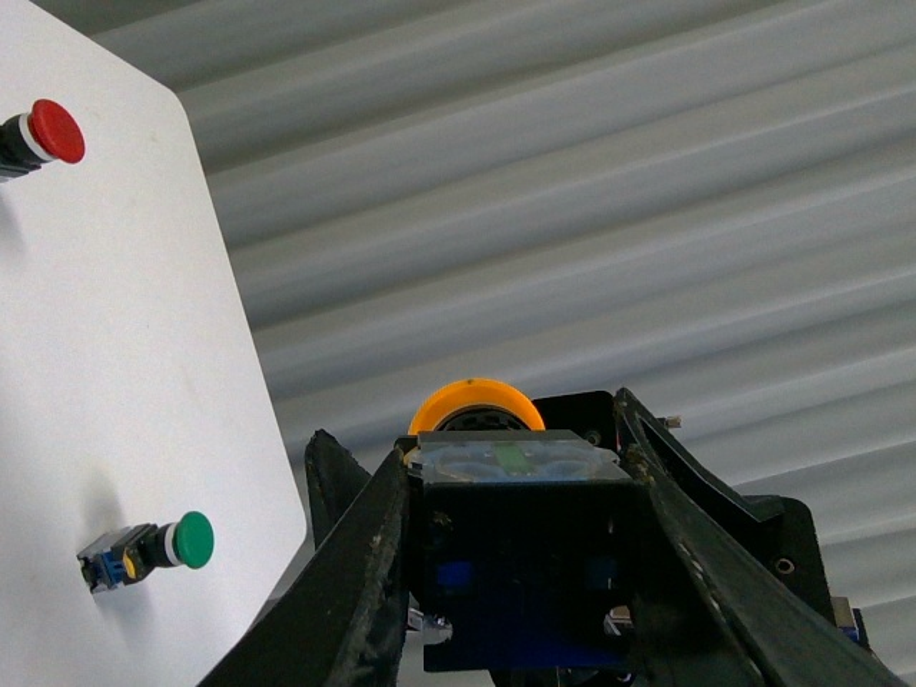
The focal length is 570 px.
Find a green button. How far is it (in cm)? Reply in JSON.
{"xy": [195, 530], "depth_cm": 37.7}
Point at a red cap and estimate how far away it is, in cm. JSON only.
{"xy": [55, 129], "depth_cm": 33.4}
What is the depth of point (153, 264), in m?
0.555
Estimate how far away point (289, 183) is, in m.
0.836
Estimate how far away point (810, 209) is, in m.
0.872
